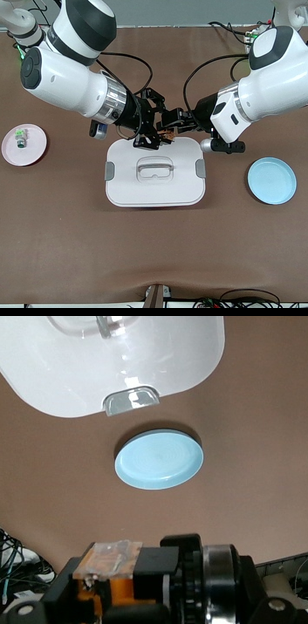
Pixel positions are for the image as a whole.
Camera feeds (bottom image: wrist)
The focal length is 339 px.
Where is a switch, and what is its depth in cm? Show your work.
Position in the image: (120, 572)
Edge pixels: (78, 564), (137, 558)
Size in pixels = √((137 − 78)² + (564 − 558)²) = 59 px
Real size ≈ 2.5 cm
Depth = focal length × real size / size in pixels = 339 × 2.5 / 59 = 14.4 cm
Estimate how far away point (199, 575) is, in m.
0.14
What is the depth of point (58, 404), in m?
0.39
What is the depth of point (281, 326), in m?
0.55
